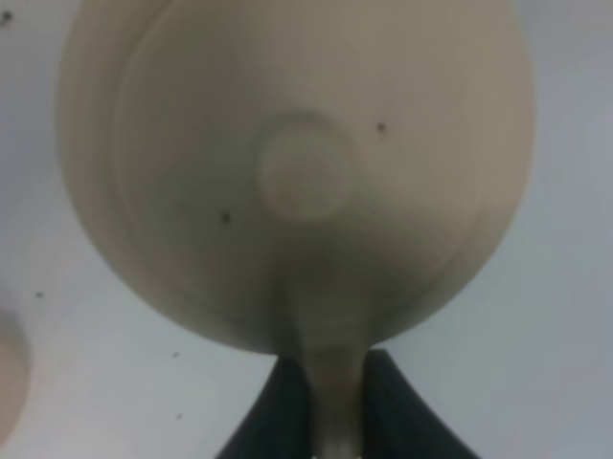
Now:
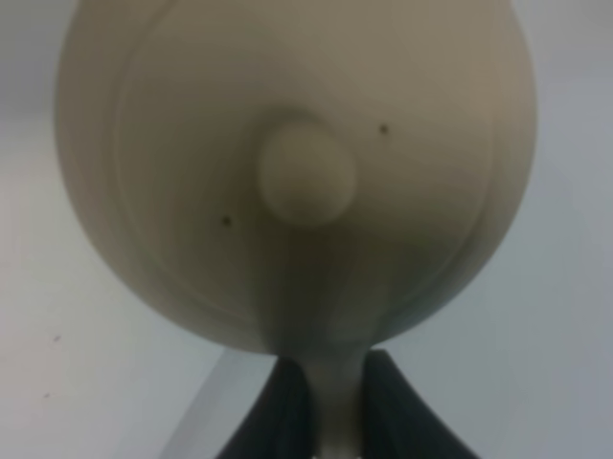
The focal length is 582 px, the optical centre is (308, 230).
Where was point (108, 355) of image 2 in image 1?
[233, 382]
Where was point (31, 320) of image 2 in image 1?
[142, 343]
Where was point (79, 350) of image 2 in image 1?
[201, 376]
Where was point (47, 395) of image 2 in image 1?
[180, 424]
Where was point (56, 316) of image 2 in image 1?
[166, 339]
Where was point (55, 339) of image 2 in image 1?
[172, 364]
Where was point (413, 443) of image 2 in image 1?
on the gripper
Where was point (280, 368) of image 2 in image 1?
on the gripper
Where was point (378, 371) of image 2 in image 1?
on the gripper
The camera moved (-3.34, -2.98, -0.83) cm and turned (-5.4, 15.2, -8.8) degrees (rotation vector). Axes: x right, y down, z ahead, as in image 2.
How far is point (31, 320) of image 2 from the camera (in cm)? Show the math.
In image 1: (142, 343)
Lens distortion: small
Corrected for the turn = (142, 343) rotated by (5.4, -15.2, 8.8) degrees = (-53, 255)
Disparity in x = -53 − 31 = -84 px
Pixels from centre = -53 − 308 = -361 px
Depth = (focal length × move right − pixels from centre × move ahead) ÷ disparity = (582 × (-3.34) − (-361) × (-0.83)) ÷ (-84) = (-1943.88 − 299.63) ÷ (-84) = -2243.51 ÷ (-84) = 26.7 cm
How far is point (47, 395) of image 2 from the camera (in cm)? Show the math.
In image 1: (180, 424)
Lens distortion: small
Corrected for the turn = (180, 424) rotated by (5.4, -15.2, 8.8) degrees = (-17, 346)
Disparity in x = -17 − 47 = -64 px
Pixels from centre = -17 − 308 = -325 px
Depth = (focal length × move right − pixels from centre × move ahead) ÷ disparity = (582 × (-3.34) − (-325) × (-0.83)) ÷ (-64) = (-1943.88 − 269.75) ÷ (-64) = -2213.63 ÷ (-64) = 34.6 cm
